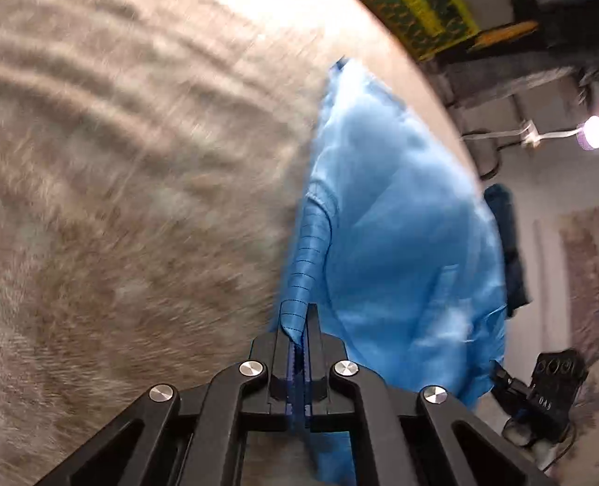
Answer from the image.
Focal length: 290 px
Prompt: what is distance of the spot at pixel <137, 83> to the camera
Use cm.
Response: About 9.6 cm from the camera.

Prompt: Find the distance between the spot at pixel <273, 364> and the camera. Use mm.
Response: That's 83 mm.

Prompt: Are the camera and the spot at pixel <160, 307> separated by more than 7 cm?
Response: yes

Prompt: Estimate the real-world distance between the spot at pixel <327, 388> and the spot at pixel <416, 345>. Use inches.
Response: 4.8 in

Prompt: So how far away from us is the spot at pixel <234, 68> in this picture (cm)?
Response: The camera is 13.4 cm from the spot at pixel <234, 68>.

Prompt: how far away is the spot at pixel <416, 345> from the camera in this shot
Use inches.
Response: Around 6.7 in.

